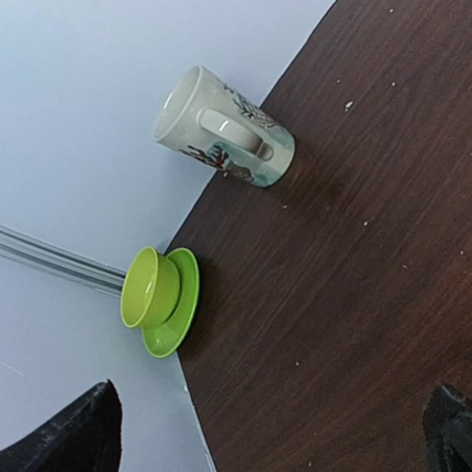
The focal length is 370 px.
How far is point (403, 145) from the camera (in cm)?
29.5
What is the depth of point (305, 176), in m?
0.38
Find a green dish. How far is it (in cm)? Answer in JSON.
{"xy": [163, 339], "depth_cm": 45.1}
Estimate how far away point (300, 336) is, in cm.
30.5
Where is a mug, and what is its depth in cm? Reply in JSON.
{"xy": [209, 123], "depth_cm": 31.1}
